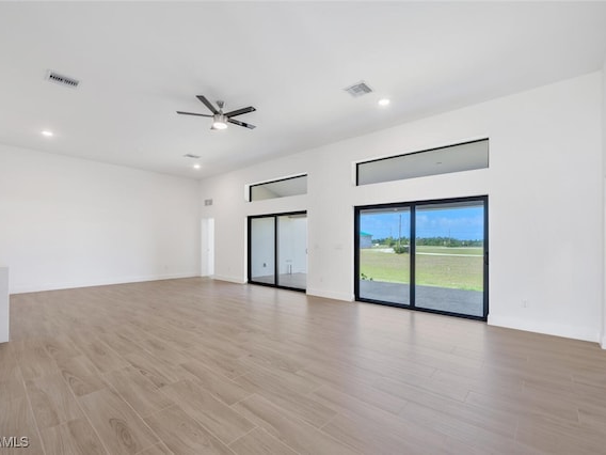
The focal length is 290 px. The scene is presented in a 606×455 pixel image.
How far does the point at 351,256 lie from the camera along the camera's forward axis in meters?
5.90

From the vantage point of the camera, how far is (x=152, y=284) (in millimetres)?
7828

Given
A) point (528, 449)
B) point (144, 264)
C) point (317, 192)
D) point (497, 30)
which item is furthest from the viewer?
point (144, 264)

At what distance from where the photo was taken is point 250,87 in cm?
386

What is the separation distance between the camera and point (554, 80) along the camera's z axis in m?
3.82

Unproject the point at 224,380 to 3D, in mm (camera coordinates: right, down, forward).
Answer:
(-705, 1370, 2580)

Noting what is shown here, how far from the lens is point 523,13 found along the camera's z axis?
2684 millimetres

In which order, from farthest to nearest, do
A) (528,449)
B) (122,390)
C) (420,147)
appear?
(420,147) > (122,390) > (528,449)

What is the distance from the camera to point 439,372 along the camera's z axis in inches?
109

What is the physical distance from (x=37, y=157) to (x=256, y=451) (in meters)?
8.27

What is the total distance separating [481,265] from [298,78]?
12.7ft

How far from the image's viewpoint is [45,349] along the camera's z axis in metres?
3.21

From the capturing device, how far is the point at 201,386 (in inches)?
97.6

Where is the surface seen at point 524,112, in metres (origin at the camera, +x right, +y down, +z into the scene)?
(3.07, -1.59, 4.10)

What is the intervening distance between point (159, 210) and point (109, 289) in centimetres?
282

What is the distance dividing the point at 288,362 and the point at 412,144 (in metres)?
4.11

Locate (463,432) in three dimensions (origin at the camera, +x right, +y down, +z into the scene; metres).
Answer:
(1.05, 1.34, 1.93)

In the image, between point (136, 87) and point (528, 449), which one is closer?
point (528, 449)

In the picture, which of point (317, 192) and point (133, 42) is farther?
point (317, 192)

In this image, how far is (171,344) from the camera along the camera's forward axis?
11.3ft

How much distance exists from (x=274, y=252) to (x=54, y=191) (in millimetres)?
5532

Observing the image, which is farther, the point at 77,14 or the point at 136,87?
the point at 136,87

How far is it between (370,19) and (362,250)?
4034 millimetres
